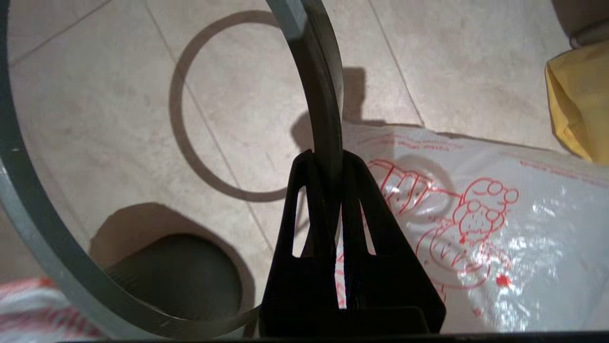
<question>Does the point at (179, 236) appear deeper in the image than the point at (267, 44)?</question>
<answer>yes</answer>
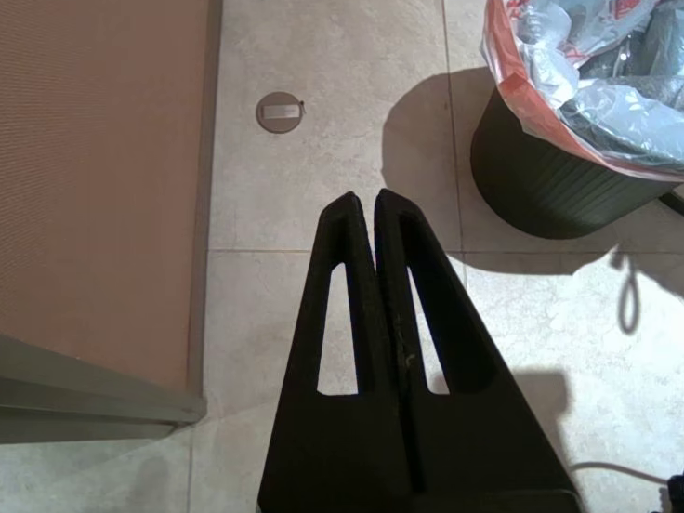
<question>Does the point at (149, 11) appear deeper in the image than the bin @ (556, 185)?</question>
<answer>no</answer>
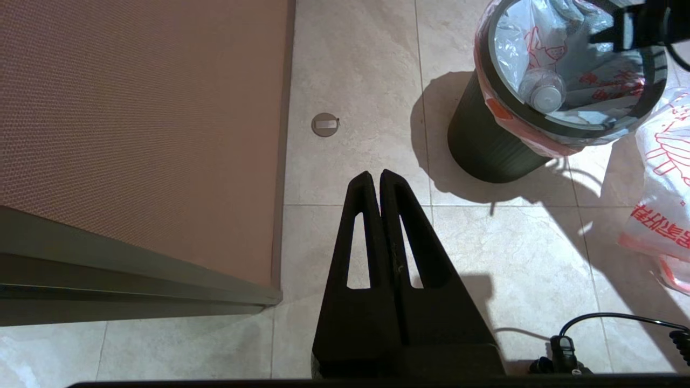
<question>Does the tile floor @ (356, 69) appear deeper in the image than the bin @ (485, 151)?</question>
<answer>yes</answer>
